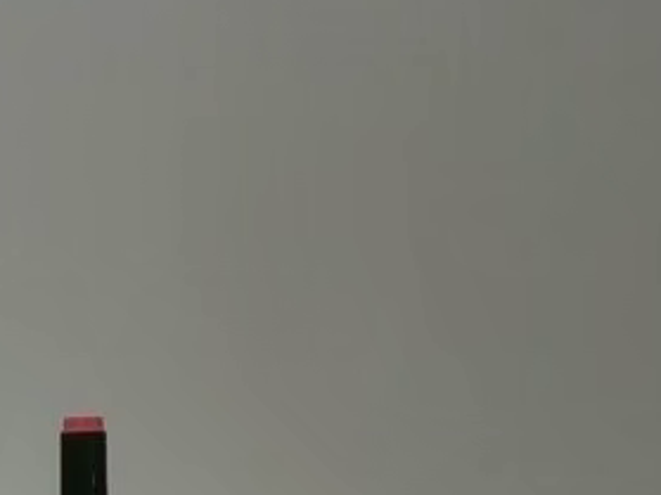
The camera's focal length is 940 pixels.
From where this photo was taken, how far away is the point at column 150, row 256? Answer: 409 mm
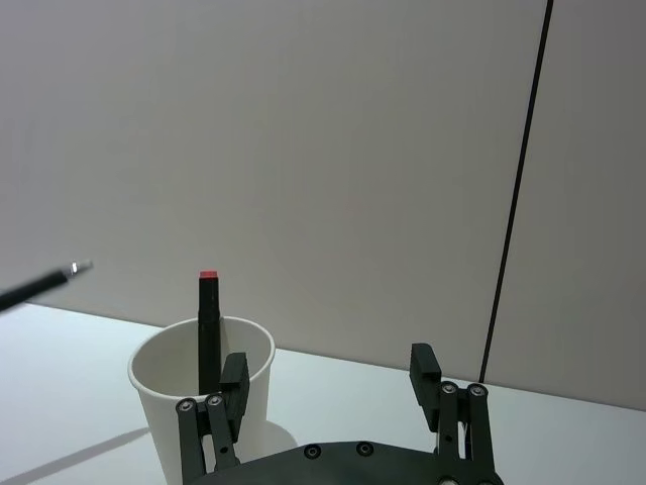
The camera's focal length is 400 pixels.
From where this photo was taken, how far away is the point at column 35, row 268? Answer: 529 mm
